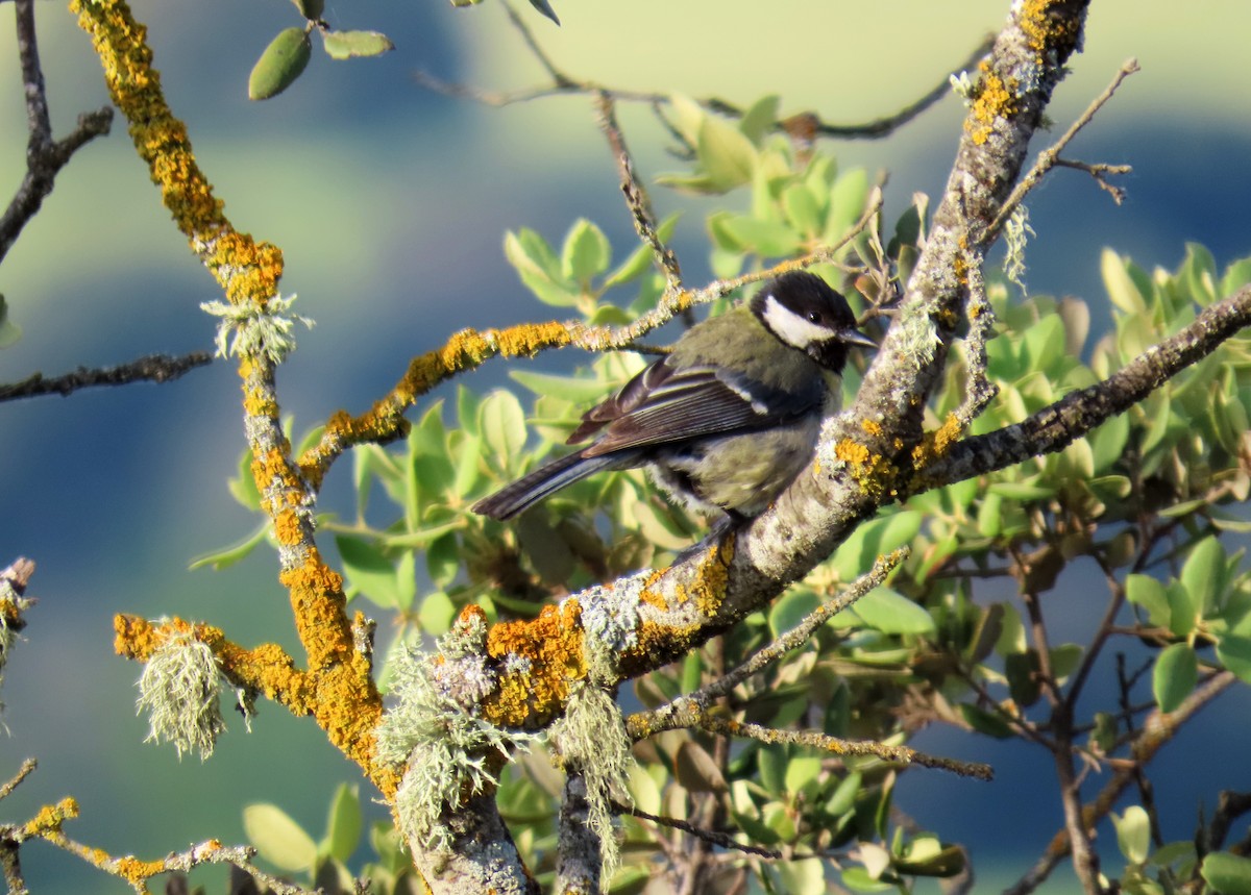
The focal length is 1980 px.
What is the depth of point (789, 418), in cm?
68.0
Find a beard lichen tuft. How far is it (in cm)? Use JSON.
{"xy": [438, 750], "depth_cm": 50.8}
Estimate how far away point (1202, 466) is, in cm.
66.5
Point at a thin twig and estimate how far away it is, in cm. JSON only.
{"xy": [708, 104], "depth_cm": 77.0}
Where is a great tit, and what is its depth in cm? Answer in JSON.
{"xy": [717, 406], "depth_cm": 67.8}
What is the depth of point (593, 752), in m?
0.51
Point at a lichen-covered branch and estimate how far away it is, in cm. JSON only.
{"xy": [524, 345], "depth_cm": 54.4}
